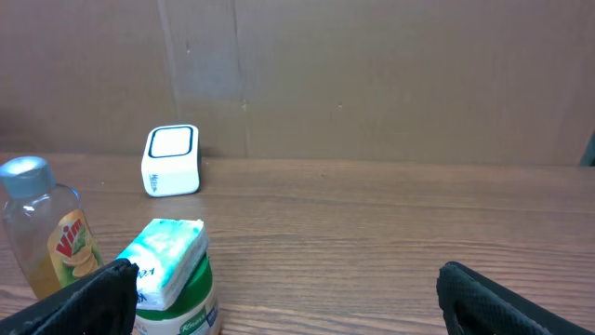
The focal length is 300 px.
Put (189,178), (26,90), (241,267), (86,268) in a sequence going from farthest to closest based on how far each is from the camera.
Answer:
1. (26,90)
2. (189,178)
3. (241,267)
4. (86,268)

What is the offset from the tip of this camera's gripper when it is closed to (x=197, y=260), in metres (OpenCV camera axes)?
(-0.077, 0.039, 0.143)

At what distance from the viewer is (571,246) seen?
37.6 cm

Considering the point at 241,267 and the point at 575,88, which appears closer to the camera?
the point at 241,267

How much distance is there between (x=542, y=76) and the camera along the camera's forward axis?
51.5 cm

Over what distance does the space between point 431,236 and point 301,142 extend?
319 mm

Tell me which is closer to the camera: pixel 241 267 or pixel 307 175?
pixel 241 267

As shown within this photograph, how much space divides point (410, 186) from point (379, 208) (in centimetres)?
9.8

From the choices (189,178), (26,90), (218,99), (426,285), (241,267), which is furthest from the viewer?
(26,90)

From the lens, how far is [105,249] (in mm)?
390

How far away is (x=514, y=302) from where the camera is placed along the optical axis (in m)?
0.068

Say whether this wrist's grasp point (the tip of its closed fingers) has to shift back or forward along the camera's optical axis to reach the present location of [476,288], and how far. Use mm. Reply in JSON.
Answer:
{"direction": "back", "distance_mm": 17}

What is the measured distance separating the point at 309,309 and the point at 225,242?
15.1cm

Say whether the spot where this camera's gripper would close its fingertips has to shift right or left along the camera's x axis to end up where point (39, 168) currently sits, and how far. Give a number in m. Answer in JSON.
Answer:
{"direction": "left", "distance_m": 0.212}

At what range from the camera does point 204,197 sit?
504 mm

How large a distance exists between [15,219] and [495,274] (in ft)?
1.548

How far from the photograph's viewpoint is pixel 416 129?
1.923 ft

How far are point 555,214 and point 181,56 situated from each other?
2.235 ft

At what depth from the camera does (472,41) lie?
506 millimetres

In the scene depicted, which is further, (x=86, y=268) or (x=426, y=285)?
(x=426, y=285)

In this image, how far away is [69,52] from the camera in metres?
0.614

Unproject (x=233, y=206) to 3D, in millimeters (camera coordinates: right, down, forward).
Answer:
(-97, 63, 481)

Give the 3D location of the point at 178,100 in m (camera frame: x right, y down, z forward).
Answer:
(-0.243, -0.138, 0.625)

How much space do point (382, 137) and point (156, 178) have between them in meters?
0.423

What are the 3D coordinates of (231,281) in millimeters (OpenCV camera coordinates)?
(-71, 129, 337)

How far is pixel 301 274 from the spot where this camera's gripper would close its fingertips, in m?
0.266

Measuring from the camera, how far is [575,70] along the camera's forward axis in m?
0.504
